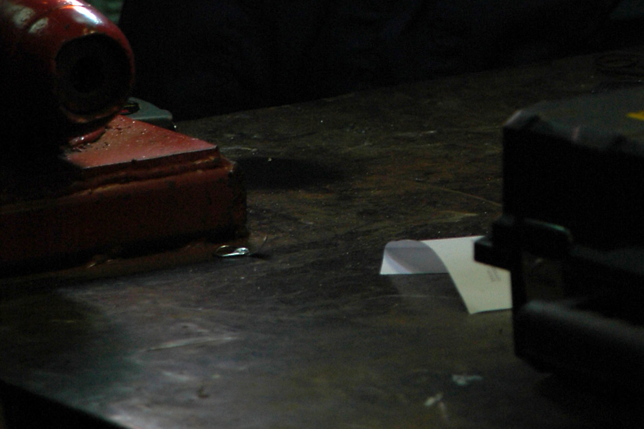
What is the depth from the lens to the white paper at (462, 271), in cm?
238.3
